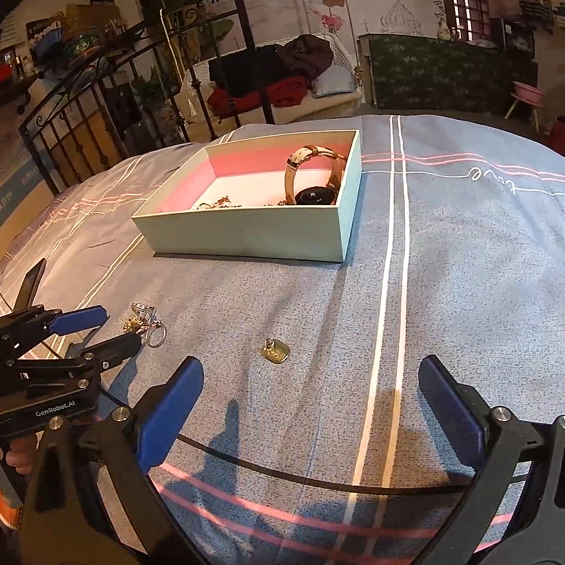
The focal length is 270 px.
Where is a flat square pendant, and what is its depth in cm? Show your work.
Pixel: (276, 351)
Opposite edges: (263, 345), (288, 357)
Span in pixels = √((288 − 263)² + (357 − 345)²) = 28 px
Real span ≈ 1.6 cm
Depth = focal length × real span / span in pixels = 270 × 1.6 / 28 = 15.4 cm
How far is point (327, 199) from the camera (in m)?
0.24
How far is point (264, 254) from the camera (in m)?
0.21
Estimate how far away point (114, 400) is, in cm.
13.5
